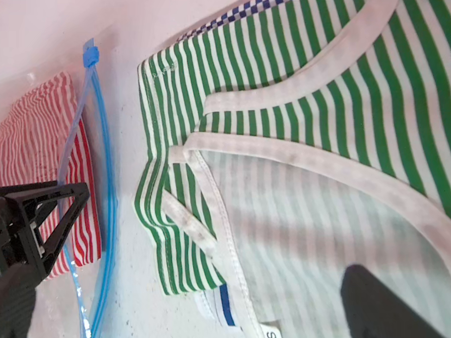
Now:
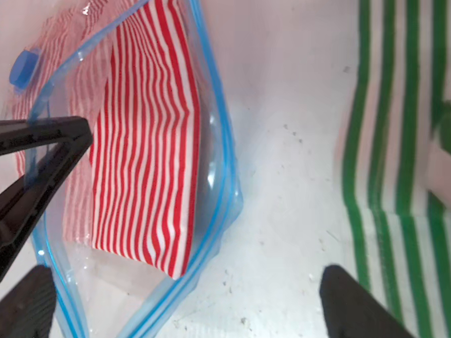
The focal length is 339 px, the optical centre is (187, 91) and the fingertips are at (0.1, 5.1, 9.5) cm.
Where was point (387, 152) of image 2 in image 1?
[152, 194]
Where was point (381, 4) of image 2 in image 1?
[150, 117]
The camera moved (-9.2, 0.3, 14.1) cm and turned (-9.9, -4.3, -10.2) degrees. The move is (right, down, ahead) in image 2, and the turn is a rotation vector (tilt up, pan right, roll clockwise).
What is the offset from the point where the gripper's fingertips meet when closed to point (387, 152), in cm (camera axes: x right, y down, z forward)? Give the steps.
In image 1: (152, 194)
Lens distortion: small
Without the rotation = (152, 194) rotated by (9.9, 4.3, 10.2) degrees = (166, 127)
Parallax in x = 166 - 387 = -221 px
Pixels from centre = 166 - 187 = -21 px
Depth = (focal length * move right - pixels from centre * move ahead) / parallax = (339 * (-9.2) - (-21) * 14.1) / (-221) = (-3118.8 - (-296.1)) / (-221) = -2822.7 / (-221) = 12.8 cm
Right of the camera = (x - centre x) * depth / focal length = (387 - 187) * 12.8 / 339 = 7.6 cm
Down from the camera = (y - centre y) * depth / focal length = (152 - 91) * 12.8 / 339 = 2.3 cm
Offset = (right, down, depth) - fingertips = (7.6, 2.3, 12.8) - (0.1, 5.1, 9.5) = (7.5, -2.8, 3.3) cm
Between the fingers? no
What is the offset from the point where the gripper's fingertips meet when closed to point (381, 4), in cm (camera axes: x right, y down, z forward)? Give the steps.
In image 1: (150, 117)
Lens distortion: small
Without the rotation = (150, 117) rotated by (9.9, 4.3, 10.2) degrees = (177, 54)
Parallax in x = 177 - 381 = -204 px
Pixels from centre = 177 - 187 = -10 px
Depth = (focal length * move right - pixels from centre * move ahead) / parallax = (339 * (-9.2) - (-10) * 14.1) / (-204) = (-3118.8 - (-141)) / (-204) = -2977.8 / (-204) = 14.6 cm
Right of the camera ≈ 8.4 cm
Down from the camera ≈ -3.5 cm
Offset = (right, down, depth) - fingertips = (8.4, -3.5, 14.6) - (0.1, 5.1, 9.5) = (8.3, -8.6, 5.1) cm
Between the fingers? no
